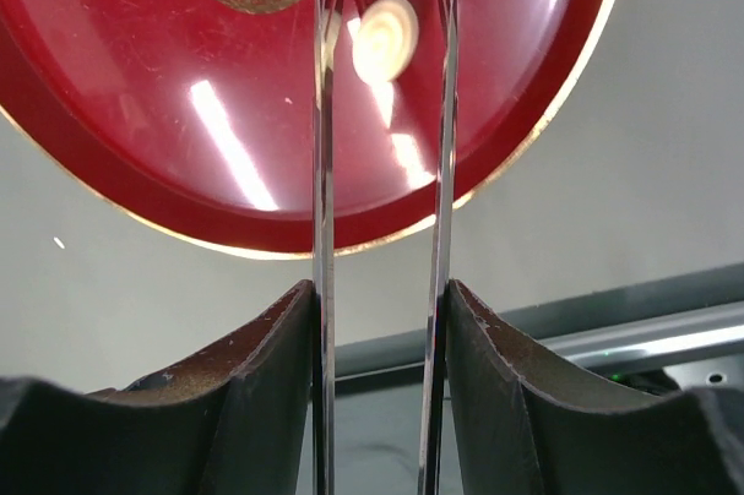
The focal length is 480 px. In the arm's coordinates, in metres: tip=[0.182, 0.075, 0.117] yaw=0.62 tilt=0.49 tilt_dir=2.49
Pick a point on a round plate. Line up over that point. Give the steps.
Round plate: pixel (156, 44)
Where the gripper would land: (415, 181)
Offset right in the image ≈ -0.129 m
Offset up in the image ≈ 0.065 m
Image right, in the arm's axes = (cos(yaw), sin(yaw)) = (cos(0.62), sin(0.62)) = (0.814, 0.581)
Image up, in the arm's axes = (-sin(yaw), cos(yaw)) = (-0.581, 0.814)
Move = offset right × image right + offset up × image up = -0.129 × (0.814, 0.581) + 0.065 × (-0.581, 0.814) = (-0.143, -0.022) m
Target = tip + move = (0.182, 0.075) + (-0.143, -0.022) = (0.039, 0.053) m
Distance to move = √((-0.143)² + (-0.022)²) = 0.145 m
Lined up before the move (within 0.02 m)? 0.145 ≥ 0.02, so no
